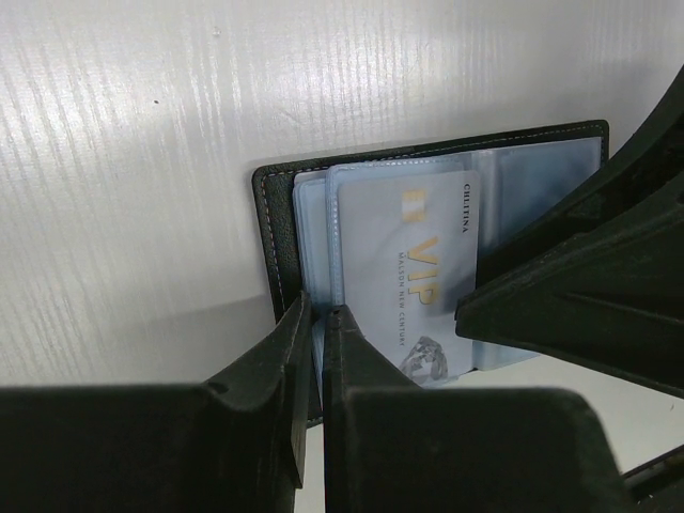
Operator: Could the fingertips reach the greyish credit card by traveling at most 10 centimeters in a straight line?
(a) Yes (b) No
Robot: a
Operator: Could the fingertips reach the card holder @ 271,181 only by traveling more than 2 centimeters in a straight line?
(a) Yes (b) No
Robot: a
